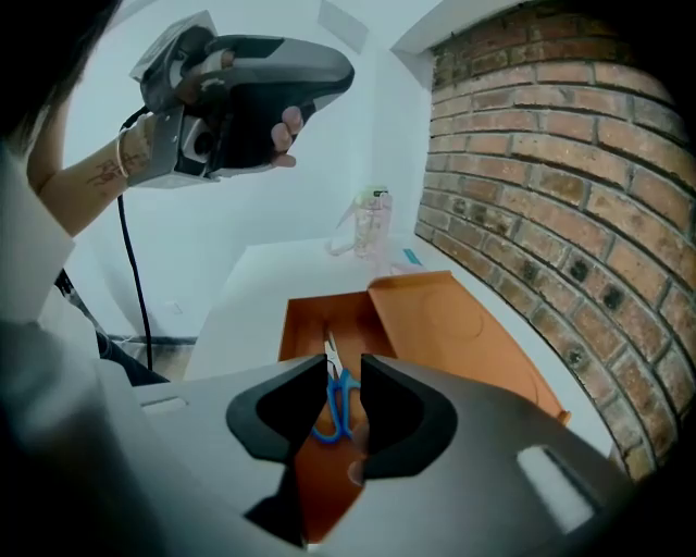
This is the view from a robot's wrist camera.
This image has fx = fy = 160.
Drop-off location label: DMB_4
- What's the length of the vector from the box at <296, 325> to the scissors at <337, 409>? I need it in centimeters.
- About 12.7 cm.
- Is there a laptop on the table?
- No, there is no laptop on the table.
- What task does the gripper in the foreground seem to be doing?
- It seems to be putting a pair of scissors into a box or taking them out of it.
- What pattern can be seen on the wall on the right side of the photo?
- It has a pattern of reddish-brown bricks laid in rows with mortar lines between them.
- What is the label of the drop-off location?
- The drop-off location label is DMB_4.
- Distance of the box at <296, 325> from camera < 50 cm? Answer yes or no.
- Yes.
